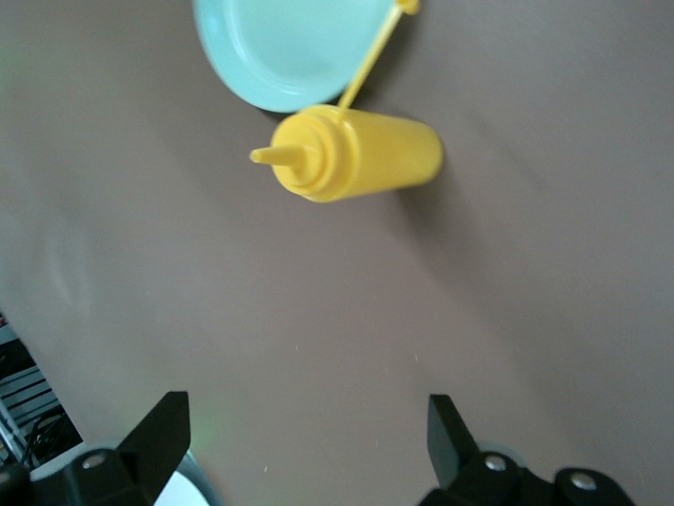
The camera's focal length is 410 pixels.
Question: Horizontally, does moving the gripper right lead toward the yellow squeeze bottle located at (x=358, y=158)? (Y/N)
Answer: Y.

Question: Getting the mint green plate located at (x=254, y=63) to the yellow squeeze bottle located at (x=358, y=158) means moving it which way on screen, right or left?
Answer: Right.

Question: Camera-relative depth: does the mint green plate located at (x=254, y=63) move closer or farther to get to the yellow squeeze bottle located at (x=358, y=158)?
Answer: Closer.

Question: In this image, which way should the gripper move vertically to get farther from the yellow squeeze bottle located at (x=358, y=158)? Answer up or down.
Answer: Down.

